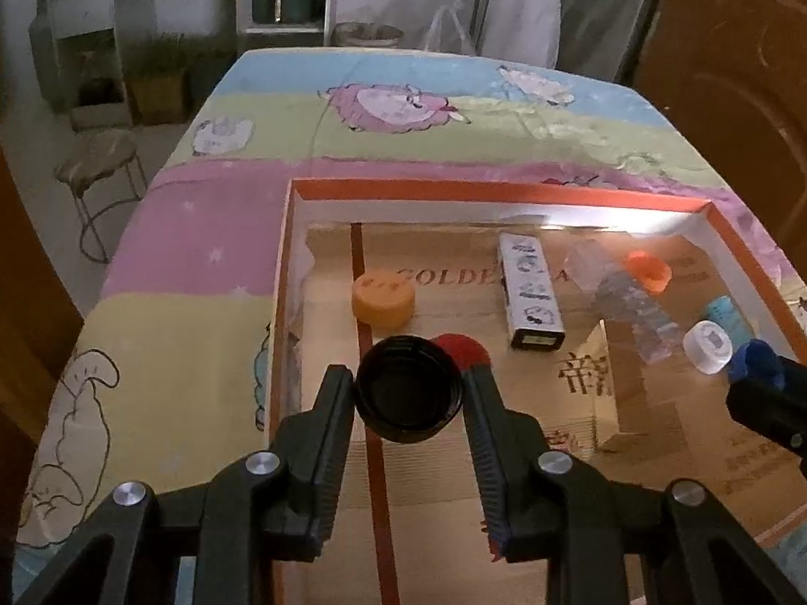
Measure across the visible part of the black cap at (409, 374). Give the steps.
Actual span ≈ 3.1 cm
Edge pixels: (409, 335), (409, 443)
Apparent span = 443 - 335 = 108 px
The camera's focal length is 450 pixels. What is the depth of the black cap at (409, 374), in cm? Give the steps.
Depth = focal length × actual span / apparent span = 450 × 3.1 / 108 = 12.9 cm
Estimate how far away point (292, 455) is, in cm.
8.1
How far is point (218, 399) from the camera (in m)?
0.173
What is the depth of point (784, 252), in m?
0.537
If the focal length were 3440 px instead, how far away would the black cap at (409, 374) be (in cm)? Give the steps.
Depth = focal length × actual span / apparent span = 3440 × 3.1 / 108 = 98.7 cm
